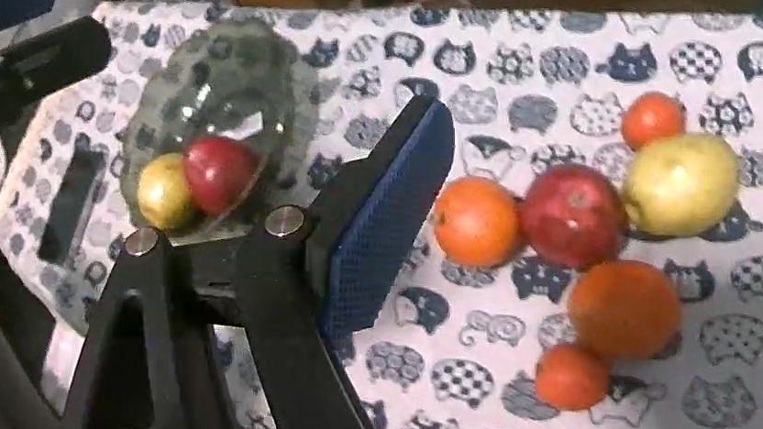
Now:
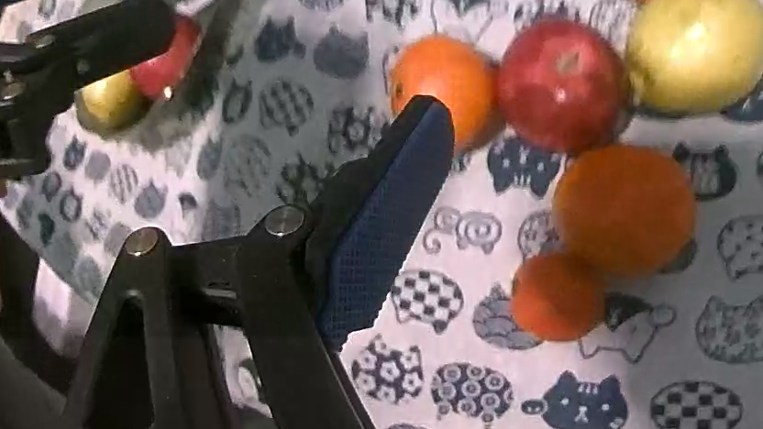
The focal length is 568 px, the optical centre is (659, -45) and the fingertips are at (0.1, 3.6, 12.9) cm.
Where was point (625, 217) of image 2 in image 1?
[624, 313]
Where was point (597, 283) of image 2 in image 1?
[603, 367]
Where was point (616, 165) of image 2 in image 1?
[617, 275]
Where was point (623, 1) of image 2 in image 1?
[620, 148]
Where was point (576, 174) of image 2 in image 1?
[584, 283]
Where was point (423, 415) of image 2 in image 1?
out of view
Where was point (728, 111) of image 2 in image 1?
[706, 233]
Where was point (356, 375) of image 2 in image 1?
out of view
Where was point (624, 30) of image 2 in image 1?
[622, 172]
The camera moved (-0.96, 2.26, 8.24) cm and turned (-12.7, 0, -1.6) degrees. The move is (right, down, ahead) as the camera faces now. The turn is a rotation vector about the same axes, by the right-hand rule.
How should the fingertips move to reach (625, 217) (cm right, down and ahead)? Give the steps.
In image 1: (624, 313)
Lens distortion: too large to triangulate
Depth ≈ 22.6 cm
Right of the camera ≈ -1.5 cm
Down from the camera ≈ 11.3 cm
Offset = (right, down, depth) - fingertips = (-1.5, 11.3, 22.6) - (0.1, 3.6, 12.9) = (-1.6, 7.7, 9.7) cm
Would the fingertips close on that exact spot? no
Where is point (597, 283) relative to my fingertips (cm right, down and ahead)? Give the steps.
In image 1: (603, 367)
Lens distortion: too large to triangulate
Depth ≈ 22.4 cm
Right of the camera ≈ -2.8 cm
Down from the camera ≈ 14.8 cm
Offset = (right, down, depth) - fingertips = (-2.8, 14.8, 22.4) - (0.1, 3.6, 12.9) = (-2.9, 11.2, 9.5) cm
Would the fingertips close on that exact spot? no
